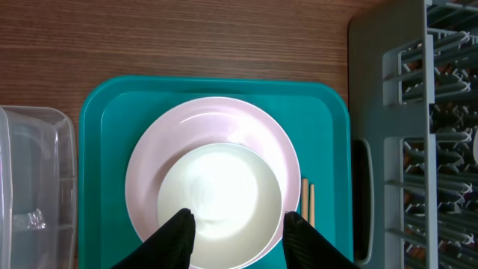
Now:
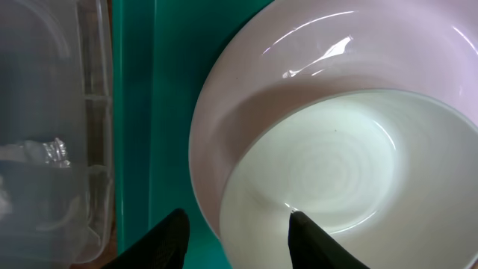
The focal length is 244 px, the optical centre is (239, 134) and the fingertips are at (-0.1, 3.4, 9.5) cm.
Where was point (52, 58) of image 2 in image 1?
[39, 160]
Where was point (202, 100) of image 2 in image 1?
[133, 171]
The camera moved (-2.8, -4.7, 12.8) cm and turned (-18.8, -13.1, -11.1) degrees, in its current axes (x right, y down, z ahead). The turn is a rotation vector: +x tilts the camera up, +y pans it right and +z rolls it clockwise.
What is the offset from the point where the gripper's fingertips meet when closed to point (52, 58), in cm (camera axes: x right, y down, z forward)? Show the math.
Match in image 1: (39, 160)
Lens distortion: small
Corrected for the turn = (39, 160) rotated by (18.8, 13.1, 11.1) degrees = (119, 51)
Parallax in x = 119 − 52 = 67 px
Pixels from centre = 119 − 239 = -120 px
Depth = (focal length × move right − pixels from centre × move ahead) ÷ parallax = (244 × (-2.8) − (-120) × 12.8) ÷ 67 = (-683.2 − (-1536)) ÷ 67 = 852.8 ÷ 67 = 12.7 cm
Right of the camera ≈ -9.9 cm
Down from the camera ≈ -4.1 cm
Offset = (right, down, depth) − fingertips = (-9.9, -4.1, 12.7) − (-0.1, 3.4, 9.5) = (-9.8, -7.5, 3.2) cm
Is that point where the fingertips would close? no
